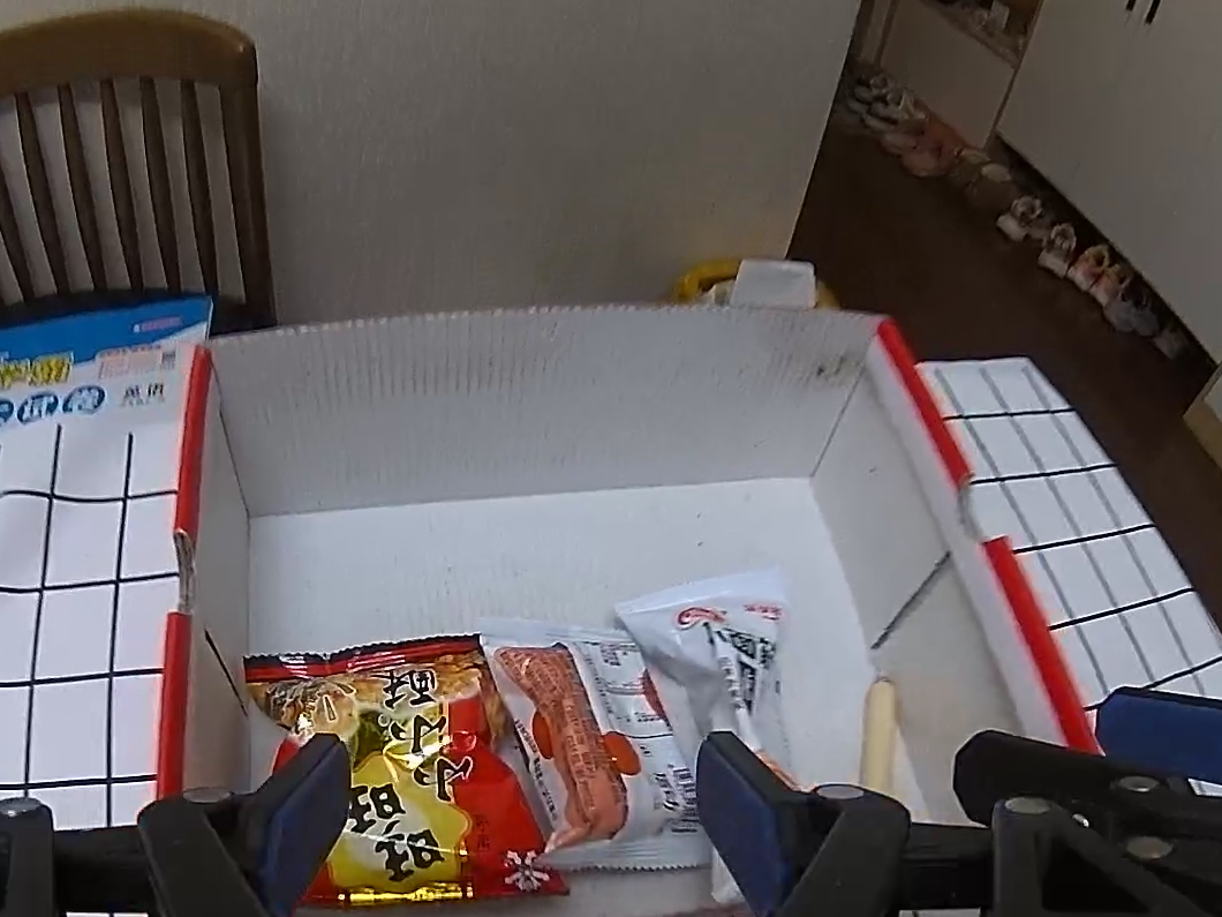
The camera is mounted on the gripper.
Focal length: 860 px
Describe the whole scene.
An open white box with red edges sits on a table with a white, black-lined grid covering, and a few packaged snacks lie inside it. Black and blue gripper parts reach in along the bottom of the view. A wooden chair stands behind on the left, and a row of shoes lines the floor at the upper right.
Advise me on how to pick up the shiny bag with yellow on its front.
Grip it gently to avoid crushing the contents.
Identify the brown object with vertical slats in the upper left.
A wooden chair
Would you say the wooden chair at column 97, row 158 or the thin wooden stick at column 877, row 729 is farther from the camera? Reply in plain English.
Of the wooden chair at column 97, row 158 and the thin wooden stick at column 877, row 729, the camera is farther from the wooden chair.
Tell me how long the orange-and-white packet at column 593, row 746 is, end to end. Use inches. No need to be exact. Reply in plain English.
The longest measurement of the orange-and-white packet at column 593, row 746 is around 4 inches.
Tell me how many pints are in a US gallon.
There are eight pints in a US gallon.
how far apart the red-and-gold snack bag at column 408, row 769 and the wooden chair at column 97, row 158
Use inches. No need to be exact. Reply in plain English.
The red-and-gold snack bag at column 408, row 769 and the wooden chair at column 97, row 158 sit about 35 inches from each other.
